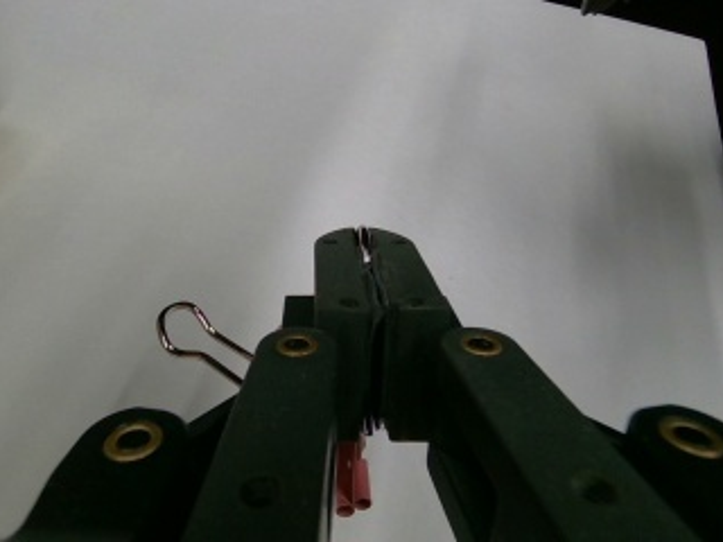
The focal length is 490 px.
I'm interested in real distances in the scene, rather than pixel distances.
1. distance the spot at (337, 256) and the spot at (184, 105)
Say it as you would aloud.
one hundred fifty-six millimetres
2. Find the depth of the spot at (706, 136). Say it as you would aloud.
two hundred seventy-eight millimetres
3. The spot at (272, 98) vs the spot at (678, 118): is the first one nearer the camera? Return a boolean.
true
4. At what distance from the camera does the spot at (493, 147) appear? Say it as you would aloud.
two hundred forty-one millimetres
5. Could you estimate how far the spot at (337, 256) is from the camera? Say it as you would aloud.
one hundred seven millimetres
6. What's the distance to the spot at (647, 100) from the camera position? Say it as you would aloud.
two hundred eighty-eight millimetres
7. 150 millimetres: is the spot at (184, 105) farther than that from the camera? Return a boolean.
true
